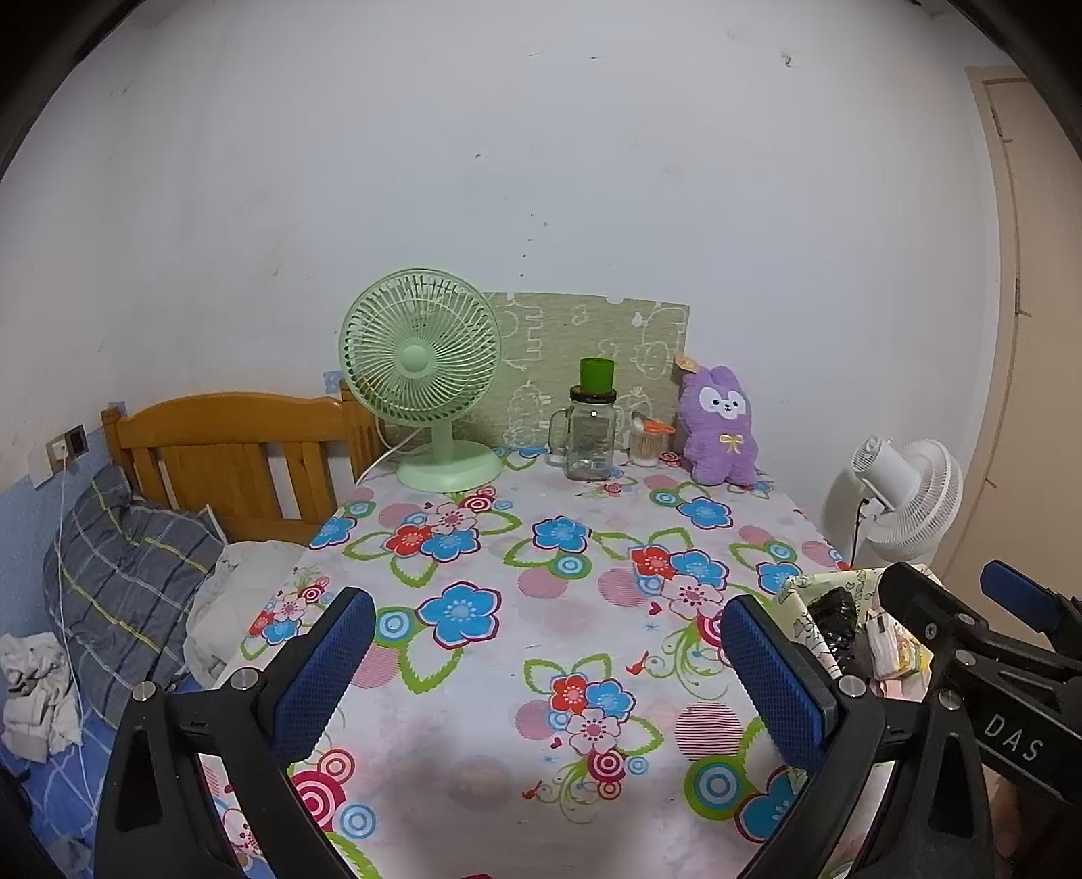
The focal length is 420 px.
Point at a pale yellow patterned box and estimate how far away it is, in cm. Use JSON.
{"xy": [808, 592], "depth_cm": 28.1}
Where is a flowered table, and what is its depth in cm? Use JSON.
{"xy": [513, 561], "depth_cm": 46.6}
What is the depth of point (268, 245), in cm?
58.7
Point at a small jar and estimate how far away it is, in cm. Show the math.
Location: (648, 440)
Edges: (629, 439), (670, 443)
Apparent span = √((670 − 629)² + (443 − 439)²) = 41 px
True span ≈ 7.3 cm
Depth = focal length × true span / apparent span = 420 × 7.3 / 41 = 74.8 cm
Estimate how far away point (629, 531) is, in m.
0.525
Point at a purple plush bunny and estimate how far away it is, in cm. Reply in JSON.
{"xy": [720, 427], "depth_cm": 64.0}
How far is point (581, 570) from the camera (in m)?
0.451
